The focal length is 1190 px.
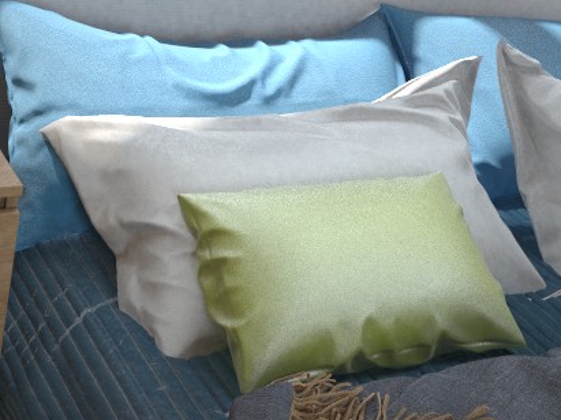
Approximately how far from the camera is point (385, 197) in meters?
1.87

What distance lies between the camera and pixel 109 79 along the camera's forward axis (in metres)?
2.02

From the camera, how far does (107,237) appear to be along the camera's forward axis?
1.91m

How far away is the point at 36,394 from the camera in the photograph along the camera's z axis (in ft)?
5.83

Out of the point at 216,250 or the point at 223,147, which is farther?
the point at 223,147

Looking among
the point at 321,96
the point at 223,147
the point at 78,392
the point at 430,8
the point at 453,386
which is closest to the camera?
the point at 453,386

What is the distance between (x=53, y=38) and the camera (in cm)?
203

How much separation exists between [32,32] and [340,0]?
724 millimetres

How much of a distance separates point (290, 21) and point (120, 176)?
69 cm

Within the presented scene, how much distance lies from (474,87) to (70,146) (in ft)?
2.92

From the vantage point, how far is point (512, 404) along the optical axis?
1598mm

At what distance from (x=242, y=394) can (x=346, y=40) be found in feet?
2.97

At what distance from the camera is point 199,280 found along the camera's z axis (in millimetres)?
1785

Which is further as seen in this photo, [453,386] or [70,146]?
[70,146]

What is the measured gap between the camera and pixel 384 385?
5.38 ft

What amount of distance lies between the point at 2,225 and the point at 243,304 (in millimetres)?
344

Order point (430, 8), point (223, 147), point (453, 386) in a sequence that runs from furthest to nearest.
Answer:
point (430, 8), point (223, 147), point (453, 386)

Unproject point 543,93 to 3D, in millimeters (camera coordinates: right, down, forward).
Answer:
(499, -214, 2254)

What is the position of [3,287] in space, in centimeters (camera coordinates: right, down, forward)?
(-38, 10, 172)

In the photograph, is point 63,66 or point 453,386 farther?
point 63,66

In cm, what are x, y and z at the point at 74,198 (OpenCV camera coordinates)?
(-33, -2, 198)

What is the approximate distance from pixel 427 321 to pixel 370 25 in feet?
2.84

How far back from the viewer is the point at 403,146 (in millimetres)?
2038
